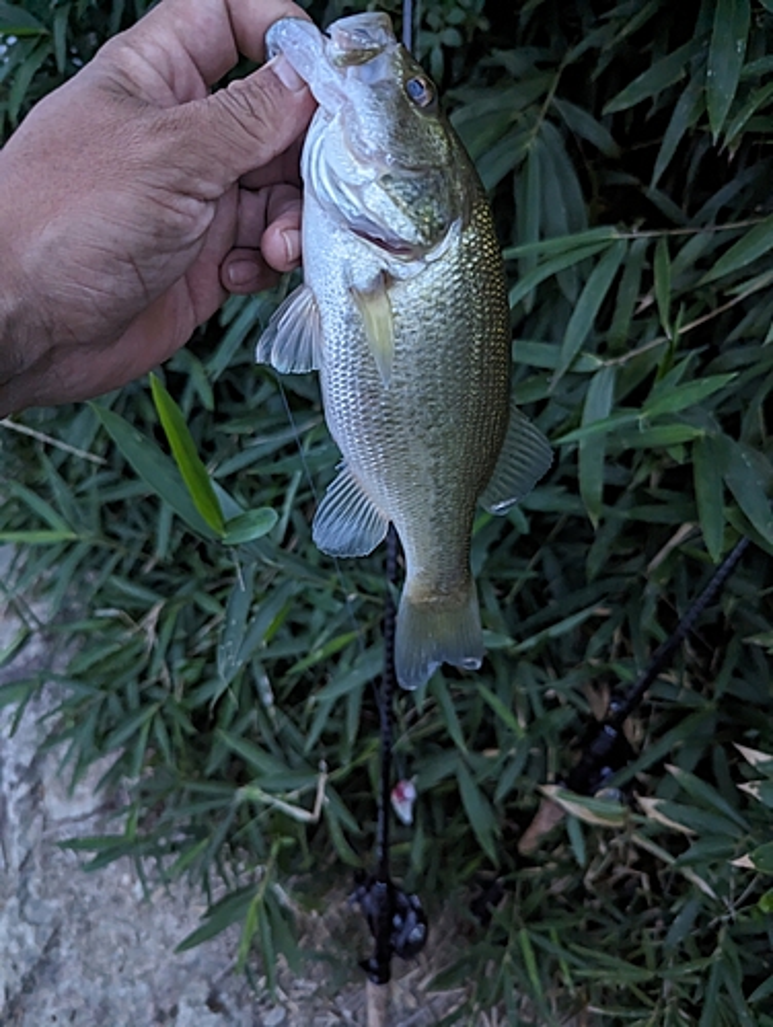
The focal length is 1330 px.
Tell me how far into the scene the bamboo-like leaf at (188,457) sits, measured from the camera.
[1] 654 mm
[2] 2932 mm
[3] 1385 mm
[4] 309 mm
1
